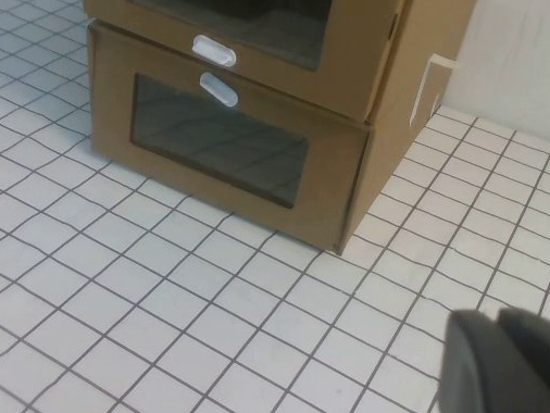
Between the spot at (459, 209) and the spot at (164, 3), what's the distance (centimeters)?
roughly 36.4 cm

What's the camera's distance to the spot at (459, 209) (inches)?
27.6 in or so.

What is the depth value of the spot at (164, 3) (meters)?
That's 0.546 m.

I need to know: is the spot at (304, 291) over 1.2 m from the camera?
Nope

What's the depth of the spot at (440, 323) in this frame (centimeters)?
Roughly 56.9 cm from the viewpoint.

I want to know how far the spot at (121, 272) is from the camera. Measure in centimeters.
Depth: 56.3 cm.

